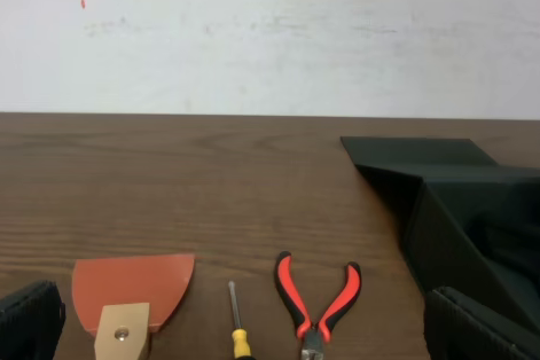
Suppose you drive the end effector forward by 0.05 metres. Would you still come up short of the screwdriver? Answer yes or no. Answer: yes
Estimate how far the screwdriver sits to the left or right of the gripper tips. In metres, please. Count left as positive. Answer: 0.003
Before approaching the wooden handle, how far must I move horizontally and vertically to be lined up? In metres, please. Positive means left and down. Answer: (0.086, 0.143)
